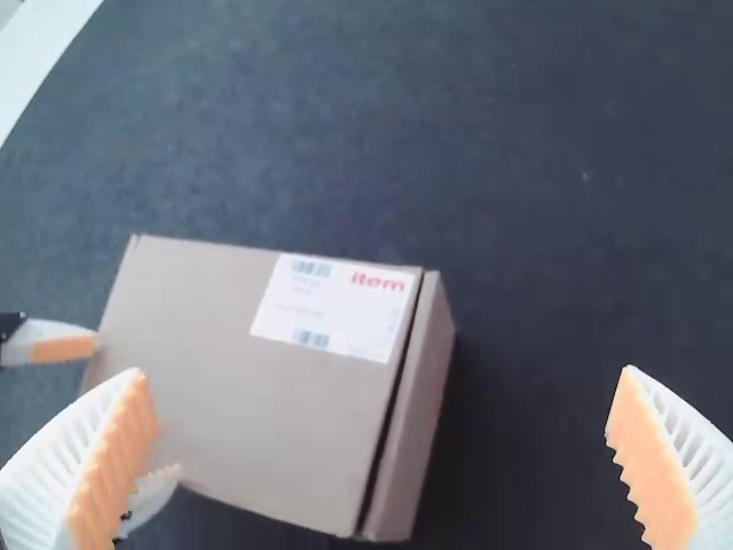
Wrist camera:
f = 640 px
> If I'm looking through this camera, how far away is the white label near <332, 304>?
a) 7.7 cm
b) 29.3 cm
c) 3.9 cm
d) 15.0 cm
b
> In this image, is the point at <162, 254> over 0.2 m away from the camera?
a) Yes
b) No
a
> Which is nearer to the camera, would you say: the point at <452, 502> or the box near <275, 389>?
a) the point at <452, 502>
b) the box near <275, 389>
b
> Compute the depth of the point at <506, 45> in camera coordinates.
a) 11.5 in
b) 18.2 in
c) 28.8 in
b
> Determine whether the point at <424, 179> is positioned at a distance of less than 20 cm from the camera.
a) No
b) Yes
a
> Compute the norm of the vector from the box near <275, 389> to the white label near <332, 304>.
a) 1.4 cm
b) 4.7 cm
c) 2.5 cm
b
